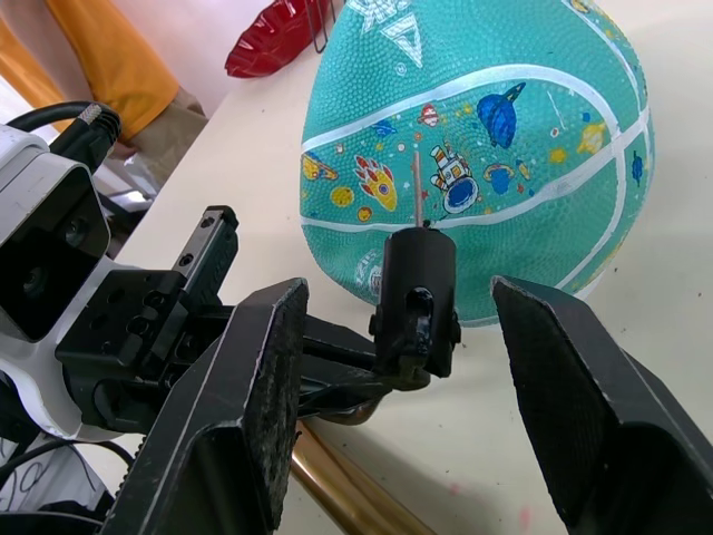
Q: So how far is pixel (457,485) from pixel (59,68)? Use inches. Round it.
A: Approx. 42 in
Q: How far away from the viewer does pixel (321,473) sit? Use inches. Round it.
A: Approx. 10 in
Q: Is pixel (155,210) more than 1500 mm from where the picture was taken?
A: Nope
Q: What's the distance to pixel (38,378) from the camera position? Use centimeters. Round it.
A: Approx. 14 cm
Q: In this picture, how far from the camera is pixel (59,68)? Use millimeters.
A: Approx. 874 mm
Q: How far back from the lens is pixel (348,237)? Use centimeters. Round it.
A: Approx. 23 cm
